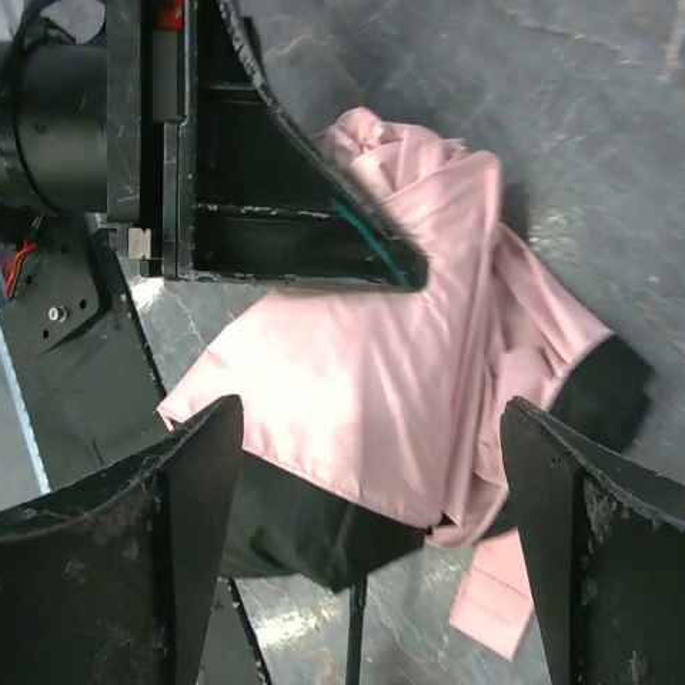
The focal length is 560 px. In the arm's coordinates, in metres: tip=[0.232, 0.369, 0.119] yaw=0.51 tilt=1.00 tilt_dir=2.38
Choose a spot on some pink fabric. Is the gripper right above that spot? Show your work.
Pink fabric: at (376, 393)
Where the gripper would land: (433, 400)
Error right in the image ~ -0.016 m
Error up in the image ~ 0.003 m
Image right, in the arm's axes = (cos(yaw), sin(yaw)) = (cos(0.51), sin(0.51)) = (0.873, 0.488)
Image up, in the arm's axes = (-sin(yaw), cos(yaw)) = (-0.488, 0.873)
Move = error right * image right + error up * image up = -0.016 * (0.873, 0.488) + 0.003 * (-0.488, 0.873) = (-0.015, -0.005) m
Goal = tip + move = (0.232, 0.369) + (-0.015, -0.005) = (0.217, 0.364) m
Length of the move = sqrt((-0.015)**2 + (-0.005)**2) = 0.016 m
Lined up (within 0.02 m)? 0.016 < 0.02, so yes
